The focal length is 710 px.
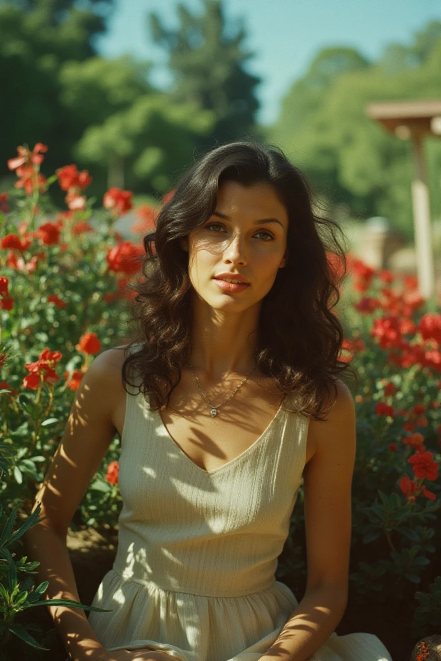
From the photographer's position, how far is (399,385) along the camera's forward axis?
3.33 m

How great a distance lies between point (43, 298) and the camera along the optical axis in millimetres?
2639

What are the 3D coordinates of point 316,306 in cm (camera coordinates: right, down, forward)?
(26, -7, 193)

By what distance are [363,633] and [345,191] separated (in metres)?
48.3

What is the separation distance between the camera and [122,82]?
1695 inches

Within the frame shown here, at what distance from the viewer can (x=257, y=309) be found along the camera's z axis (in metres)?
1.85

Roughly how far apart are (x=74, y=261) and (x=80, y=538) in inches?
58.8

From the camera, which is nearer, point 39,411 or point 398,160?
point 39,411

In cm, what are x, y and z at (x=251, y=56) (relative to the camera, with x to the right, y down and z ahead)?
(245, -2145, 5588)

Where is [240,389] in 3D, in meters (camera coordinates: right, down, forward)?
(0.05, 0.15, 1.79)

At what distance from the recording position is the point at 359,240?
19.8 m

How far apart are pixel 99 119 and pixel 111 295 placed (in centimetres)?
3838

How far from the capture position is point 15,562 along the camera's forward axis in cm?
162

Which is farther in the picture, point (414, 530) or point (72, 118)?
point (72, 118)

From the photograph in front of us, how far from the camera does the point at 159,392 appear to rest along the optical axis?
172 cm

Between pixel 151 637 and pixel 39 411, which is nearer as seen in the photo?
pixel 151 637

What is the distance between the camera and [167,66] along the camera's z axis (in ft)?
190

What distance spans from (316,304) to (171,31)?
6328 cm

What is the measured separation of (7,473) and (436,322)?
2.41 m

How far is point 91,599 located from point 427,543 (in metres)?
1.03

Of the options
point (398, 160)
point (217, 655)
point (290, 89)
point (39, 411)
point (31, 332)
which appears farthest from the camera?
point (290, 89)

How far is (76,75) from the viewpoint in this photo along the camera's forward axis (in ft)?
125

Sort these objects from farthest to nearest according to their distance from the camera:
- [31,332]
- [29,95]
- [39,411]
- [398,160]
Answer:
[398,160], [29,95], [31,332], [39,411]
